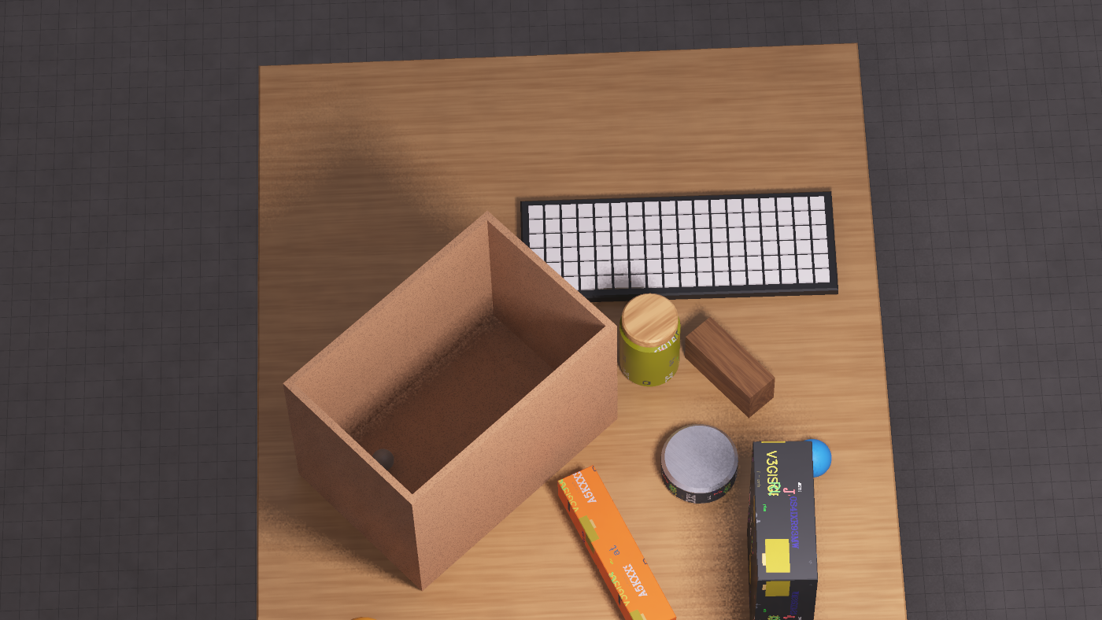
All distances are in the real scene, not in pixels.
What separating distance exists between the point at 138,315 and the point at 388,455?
4.047ft

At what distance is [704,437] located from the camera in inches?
164.08

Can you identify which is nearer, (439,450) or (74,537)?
(439,450)

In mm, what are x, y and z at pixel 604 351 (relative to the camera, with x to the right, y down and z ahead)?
(58, 44, 4050)

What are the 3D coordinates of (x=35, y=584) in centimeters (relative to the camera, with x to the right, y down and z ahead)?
(-70.1, 37.3, 513.6)

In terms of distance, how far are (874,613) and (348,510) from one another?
0.585 m

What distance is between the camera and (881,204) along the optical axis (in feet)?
17.699

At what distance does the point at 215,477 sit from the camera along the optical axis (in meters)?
5.208

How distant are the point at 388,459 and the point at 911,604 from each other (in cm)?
116.2

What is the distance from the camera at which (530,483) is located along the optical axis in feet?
13.622

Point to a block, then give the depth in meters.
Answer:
(730, 367), 4.193 meters

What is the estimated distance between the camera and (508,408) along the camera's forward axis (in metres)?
4.225

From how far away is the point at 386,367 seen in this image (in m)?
4.155

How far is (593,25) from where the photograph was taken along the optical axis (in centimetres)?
554.7

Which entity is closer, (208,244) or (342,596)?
(342,596)

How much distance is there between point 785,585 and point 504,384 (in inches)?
19.58

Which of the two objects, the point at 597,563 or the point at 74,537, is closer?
the point at 597,563

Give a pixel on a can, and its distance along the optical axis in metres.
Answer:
(699, 463), 4.153 metres

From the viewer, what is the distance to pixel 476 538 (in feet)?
13.584
